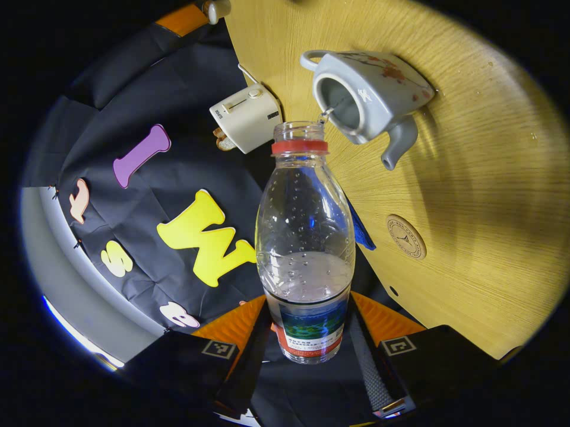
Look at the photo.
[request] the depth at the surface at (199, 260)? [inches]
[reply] 26.4
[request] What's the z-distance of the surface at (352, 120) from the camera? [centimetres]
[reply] 11.0
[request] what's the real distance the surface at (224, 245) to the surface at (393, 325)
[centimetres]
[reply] 64.4
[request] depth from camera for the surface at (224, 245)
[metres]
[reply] 0.655
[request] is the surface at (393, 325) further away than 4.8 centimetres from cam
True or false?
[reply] True.
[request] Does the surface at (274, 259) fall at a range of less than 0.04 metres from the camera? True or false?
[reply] False.
